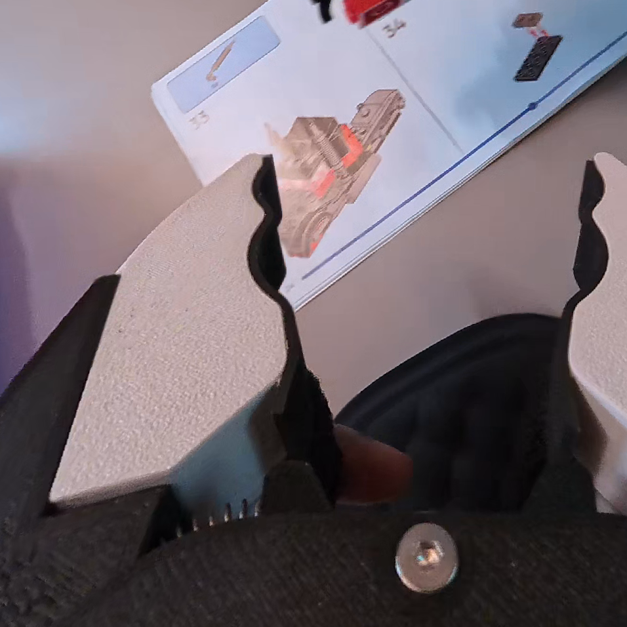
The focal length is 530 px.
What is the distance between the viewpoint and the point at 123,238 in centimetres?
25.6

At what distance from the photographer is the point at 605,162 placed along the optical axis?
0.336 feet

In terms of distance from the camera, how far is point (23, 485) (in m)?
0.07

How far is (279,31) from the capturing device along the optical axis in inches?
8.96

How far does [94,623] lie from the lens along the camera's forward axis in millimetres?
58

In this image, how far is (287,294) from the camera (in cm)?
22.4

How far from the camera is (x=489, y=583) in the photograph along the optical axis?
52 millimetres

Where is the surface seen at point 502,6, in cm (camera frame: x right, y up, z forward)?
(7.6, 12.6, 18.6)

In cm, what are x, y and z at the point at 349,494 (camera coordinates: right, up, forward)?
(1.3, -5.2, 17.6)

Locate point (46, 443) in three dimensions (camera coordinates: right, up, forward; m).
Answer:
(-0.030, -0.014, 0.077)

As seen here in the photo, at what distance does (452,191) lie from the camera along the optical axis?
7.74 inches

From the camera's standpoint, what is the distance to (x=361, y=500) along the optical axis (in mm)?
178

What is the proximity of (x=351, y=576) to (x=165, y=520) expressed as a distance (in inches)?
0.94

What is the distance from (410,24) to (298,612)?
0.700 ft
